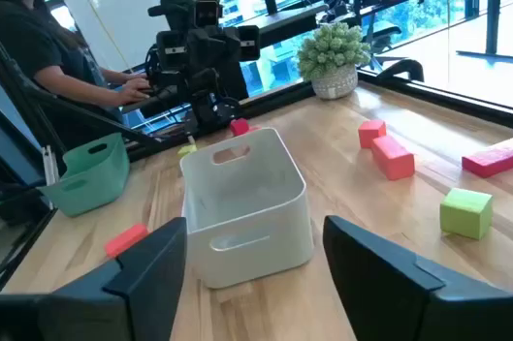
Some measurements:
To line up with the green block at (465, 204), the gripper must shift right.
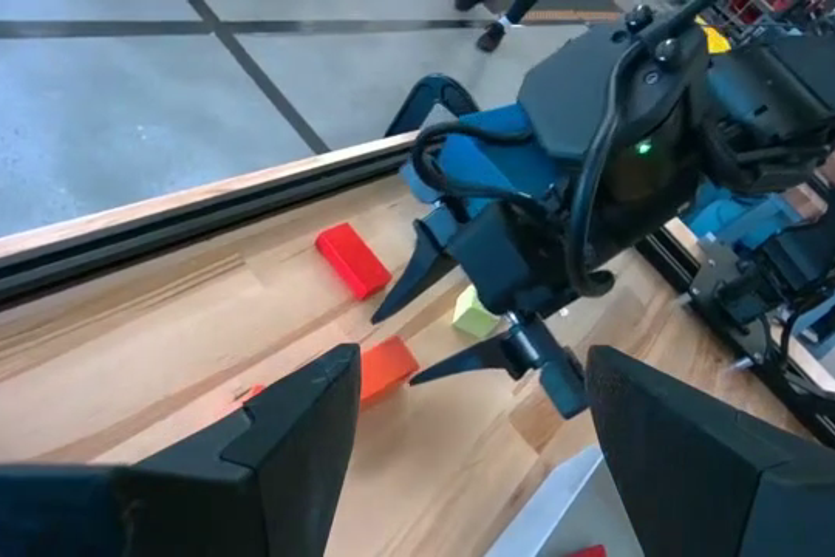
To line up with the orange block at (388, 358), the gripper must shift left.
